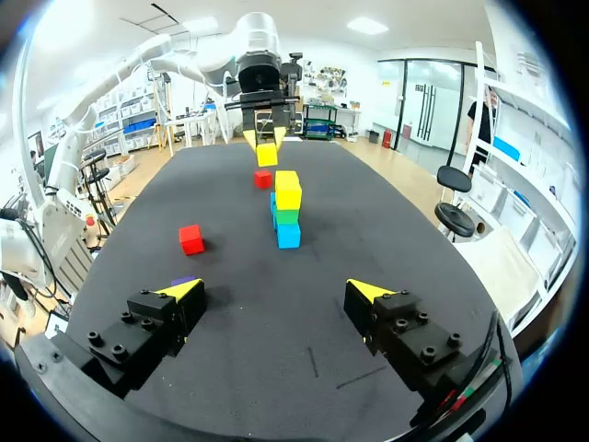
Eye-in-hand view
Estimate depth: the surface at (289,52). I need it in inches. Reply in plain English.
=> Looking through the camera, the surface at (289,52) is about 123.8 in away.
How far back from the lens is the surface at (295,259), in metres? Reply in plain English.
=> The surface at (295,259) is at a depth of 0.265 m.
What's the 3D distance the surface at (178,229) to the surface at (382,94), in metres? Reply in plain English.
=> The actual distance between the surface at (178,229) and the surface at (382,94) is close to 5.252 m.
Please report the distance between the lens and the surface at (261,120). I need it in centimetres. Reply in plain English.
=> The estimated depth of the surface at (261,120) from the camera is 339.5 cm.
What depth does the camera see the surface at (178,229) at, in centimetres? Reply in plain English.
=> Looking through the camera, the surface at (178,229) is about 30.4 cm away.
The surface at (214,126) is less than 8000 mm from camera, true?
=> yes
